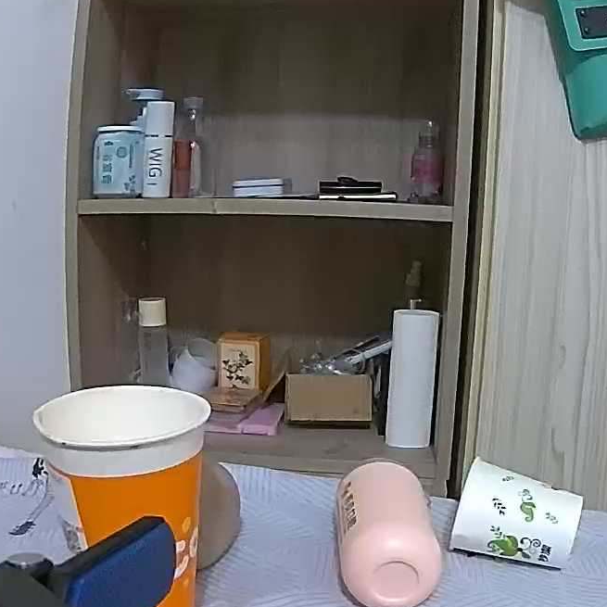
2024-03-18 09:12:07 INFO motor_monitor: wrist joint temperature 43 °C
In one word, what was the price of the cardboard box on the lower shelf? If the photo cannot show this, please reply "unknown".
Unknown
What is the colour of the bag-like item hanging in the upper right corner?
The hanging item is teal green.
Give your best guess for how wide the leaf-print cup @ (518, 517) is. I need it in millimetres.
It measures about 59 mm.
how long the leaf-print cup @ (518, 517) is in millimetres?
I'd say 83 mm.
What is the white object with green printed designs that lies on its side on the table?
It is a paper cup.
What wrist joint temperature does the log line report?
43 °C
